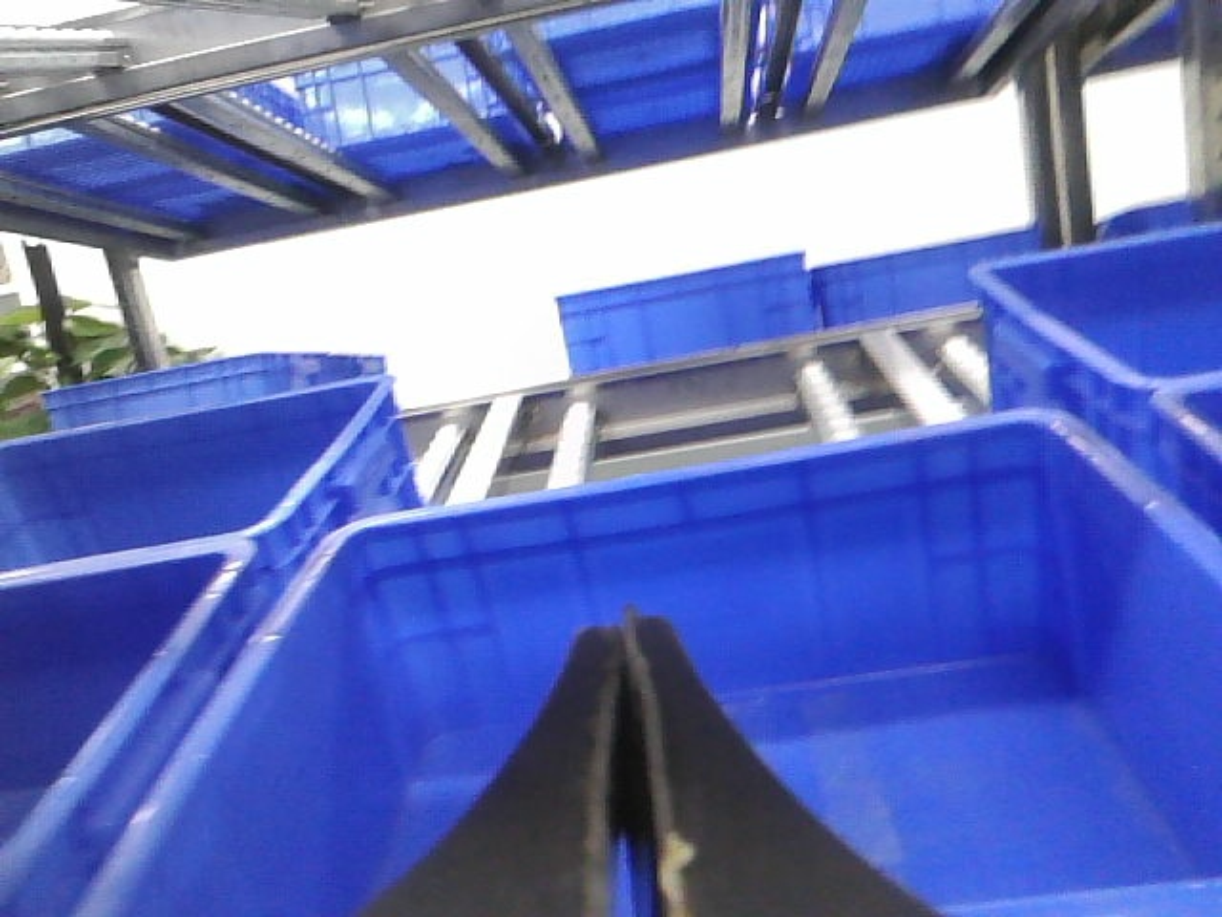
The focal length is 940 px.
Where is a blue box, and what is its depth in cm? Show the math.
Location: (757, 300)
Edge pixels: (566, 337), (808, 292)
Apparent size = √((808 - 566)² + (337 - 292)²) = 246 px
Physical size ≈ 40.7 cm
Depth = focal length × physical size / apparent size = 940 × 40.7 / 246 = 155.5 cm
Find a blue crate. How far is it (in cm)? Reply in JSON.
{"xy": [957, 625], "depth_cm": 56.7}
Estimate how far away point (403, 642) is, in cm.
59.1
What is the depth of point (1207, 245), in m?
0.793
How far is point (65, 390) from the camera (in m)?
1.683
